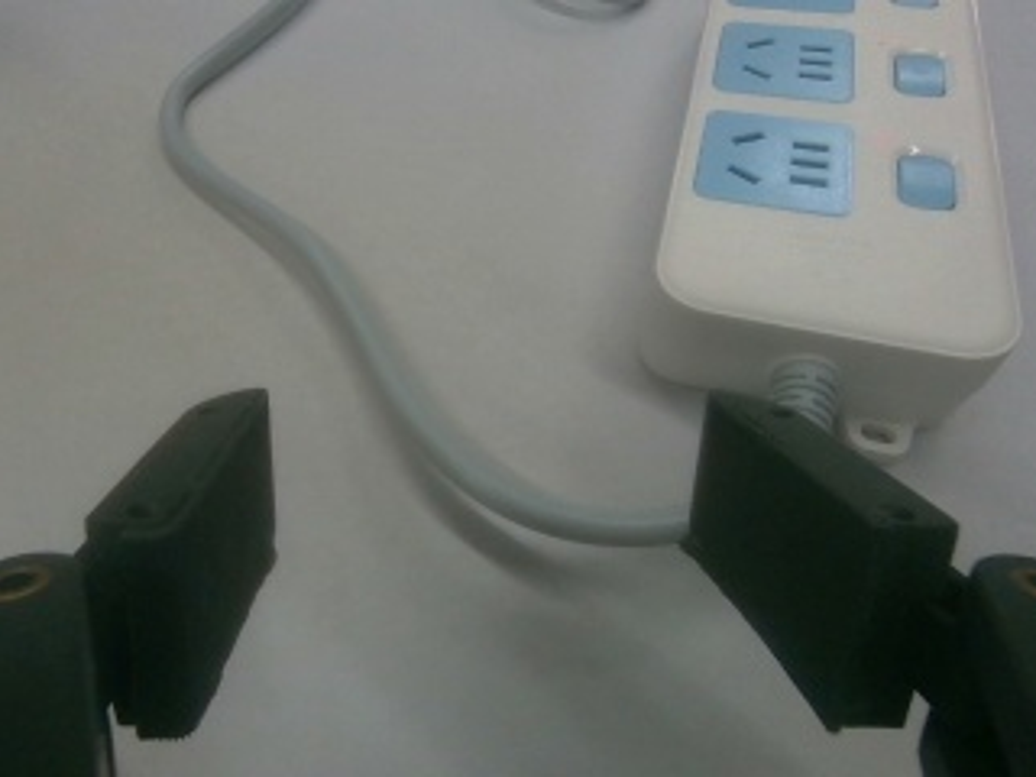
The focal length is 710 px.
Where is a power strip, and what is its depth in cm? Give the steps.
Location: (836, 247)
Opposite edges: (665, 229), (1005, 229)
Size in the image = 1005 - 665 = 340 px
True size ≈ 7.1 cm
Distance = focal length · true size / size in the image = 710 · 7.1 / 340 = 14.8 cm
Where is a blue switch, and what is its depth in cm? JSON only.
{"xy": [927, 179], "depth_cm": 15.9}
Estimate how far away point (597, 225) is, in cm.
20.2
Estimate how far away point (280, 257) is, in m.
0.205
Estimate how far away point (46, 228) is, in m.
0.222
